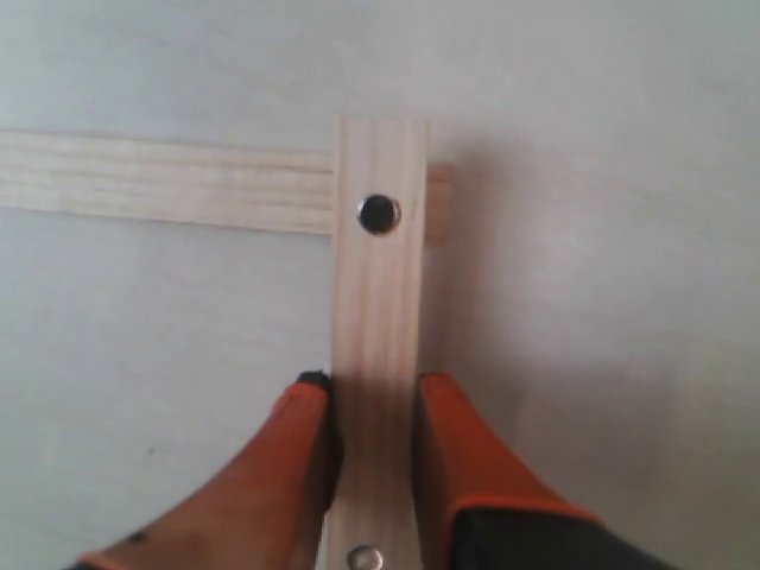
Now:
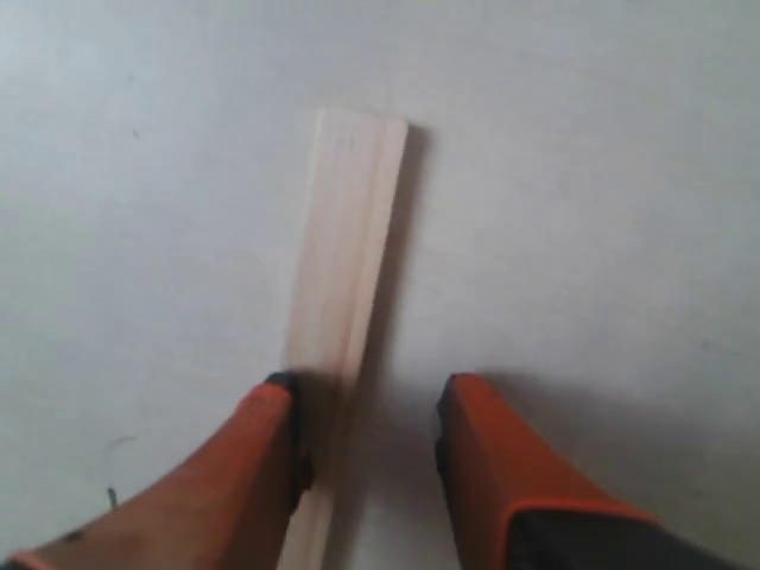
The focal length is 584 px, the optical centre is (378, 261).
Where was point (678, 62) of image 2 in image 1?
out of view
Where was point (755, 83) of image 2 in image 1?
[19, 339]
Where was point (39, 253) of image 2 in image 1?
out of view
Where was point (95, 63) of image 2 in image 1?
out of view
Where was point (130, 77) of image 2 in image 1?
out of view
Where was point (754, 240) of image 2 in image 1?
[50, 456]
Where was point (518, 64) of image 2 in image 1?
out of view
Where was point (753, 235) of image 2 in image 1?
[48, 452]
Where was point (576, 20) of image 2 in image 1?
out of view
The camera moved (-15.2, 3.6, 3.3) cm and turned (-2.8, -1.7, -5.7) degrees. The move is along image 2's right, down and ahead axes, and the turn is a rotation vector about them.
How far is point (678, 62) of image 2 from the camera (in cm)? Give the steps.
In image 1: out of view, so can't triangulate
Depth by eye ≈ 11.1 cm
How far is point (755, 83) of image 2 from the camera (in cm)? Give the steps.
In image 1: (19, 339)
Lens distortion: small
Corrected for the turn = (19, 339) rotated by (2.8, 1.7, 5.7) degrees = (39, 275)
Parallax in x = 39 - 755 = -716 px
Pixels from centre = 39 - 378 = -339 px
Depth = (focal length * move right - pixels from centre * move ahead) / parallax = (584 * (-15.2) - (-339) * 3.3) / (-716) = (-8876.8 - (-1118.7)) / (-716) = -7758.1 / (-716) = 10.8 cm
